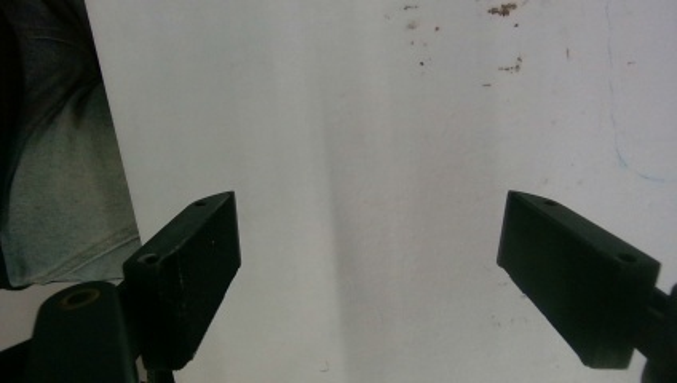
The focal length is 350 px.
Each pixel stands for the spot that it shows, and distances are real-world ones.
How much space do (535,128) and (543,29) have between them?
0.06 meters

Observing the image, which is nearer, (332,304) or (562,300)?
(562,300)

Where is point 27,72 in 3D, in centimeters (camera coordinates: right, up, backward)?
(-26.8, 10.2, -29.8)

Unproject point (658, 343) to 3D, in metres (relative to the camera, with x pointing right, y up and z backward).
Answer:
(0.059, -0.028, -0.064)

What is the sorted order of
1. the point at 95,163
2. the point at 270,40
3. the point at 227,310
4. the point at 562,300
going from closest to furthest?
1. the point at 562,300
2. the point at 270,40
3. the point at 227,310
4. the point at 95,163

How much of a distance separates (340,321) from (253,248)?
74 mm

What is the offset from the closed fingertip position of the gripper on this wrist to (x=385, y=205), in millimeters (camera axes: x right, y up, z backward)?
(21, -2, -102)

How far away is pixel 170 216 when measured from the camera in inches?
8.38

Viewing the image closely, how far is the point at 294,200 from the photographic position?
21.3cm

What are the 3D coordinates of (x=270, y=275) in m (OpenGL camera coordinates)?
(-0.042, -0.053, -0.219)

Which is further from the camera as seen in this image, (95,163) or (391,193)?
(95,163)

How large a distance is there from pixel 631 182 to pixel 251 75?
9.57 inches

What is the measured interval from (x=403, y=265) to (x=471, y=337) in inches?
2.70

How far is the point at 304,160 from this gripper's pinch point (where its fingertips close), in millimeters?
105

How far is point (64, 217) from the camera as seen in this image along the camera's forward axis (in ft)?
0.98

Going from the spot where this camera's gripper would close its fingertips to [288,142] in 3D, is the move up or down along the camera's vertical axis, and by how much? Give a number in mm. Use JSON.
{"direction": "up", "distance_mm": 35}

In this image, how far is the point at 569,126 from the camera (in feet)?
0.69

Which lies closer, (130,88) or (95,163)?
(130,88)

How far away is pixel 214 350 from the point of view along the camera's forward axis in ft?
0.74

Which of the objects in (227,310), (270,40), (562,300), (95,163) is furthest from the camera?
(95,163)

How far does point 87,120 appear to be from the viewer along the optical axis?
0.31 m

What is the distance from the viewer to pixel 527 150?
21.2cm

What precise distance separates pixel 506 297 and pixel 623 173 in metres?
0.11

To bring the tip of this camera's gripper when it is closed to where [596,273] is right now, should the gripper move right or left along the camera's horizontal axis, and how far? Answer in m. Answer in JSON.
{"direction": "right", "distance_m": 0.044}

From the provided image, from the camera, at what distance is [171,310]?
6.8 cm

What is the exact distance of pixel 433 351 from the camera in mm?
229

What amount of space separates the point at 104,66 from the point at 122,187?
0.431 feet
